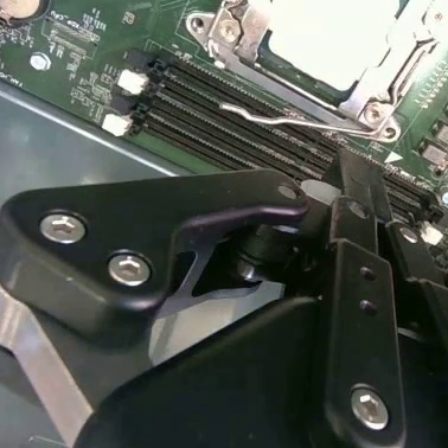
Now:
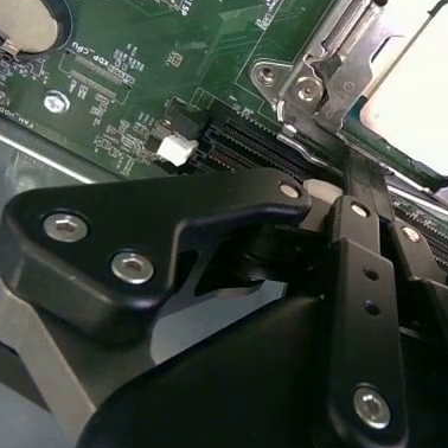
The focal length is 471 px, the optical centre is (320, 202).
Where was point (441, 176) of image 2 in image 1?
[339, 91]
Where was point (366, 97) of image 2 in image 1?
[271, 30]
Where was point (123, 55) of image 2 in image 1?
[90, 18]
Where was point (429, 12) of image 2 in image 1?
out of view
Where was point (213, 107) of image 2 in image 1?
[161, 53]
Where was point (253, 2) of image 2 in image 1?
out of view
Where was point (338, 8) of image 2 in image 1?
out of view
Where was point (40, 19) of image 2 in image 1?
out of view
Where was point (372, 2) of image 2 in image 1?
out of view
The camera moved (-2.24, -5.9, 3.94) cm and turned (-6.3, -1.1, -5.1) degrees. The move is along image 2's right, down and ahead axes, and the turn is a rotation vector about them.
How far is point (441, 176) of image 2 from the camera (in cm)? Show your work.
Same point in image 1: (339, 91)
Lens distortion: small
Corrected for the turn = (339, 91) rotated by (6.3, 1.1, 5.1) degrees = (361, 37)
Parallax in y = 37 - 176 = -139 px
Pixels from centre = 37 - 202 = -165 px
Depth = (focal length * move down - pixels from centre * move ahead) / parallax = (471 * (-5.9) - (-165) * 3.94) / (-139) = (-2778.9 - (-650.1)) / (-139) = -2128.8 / (-139) = 15.3 cm
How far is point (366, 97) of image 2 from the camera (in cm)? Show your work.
Same point in image 1: (271, 30)
Lens distortion: small
Corrected for the turn = (271, 30) rotated by (6.3, 1.1, 5.1) degrees = (297, -35)
Parallax in y = -35 - 97 = -132 px
Pixels from centre = -35 - 202 = -237 px
Depth = (focal length * move down - pixels from centre * move ahead) / parallax = (471 * (-5.9) - (-237) * 3.94) / (-132) = (-2778.9 - (-933.78)) / (-132) = -1845.12 / (-132) = 14.0 cm
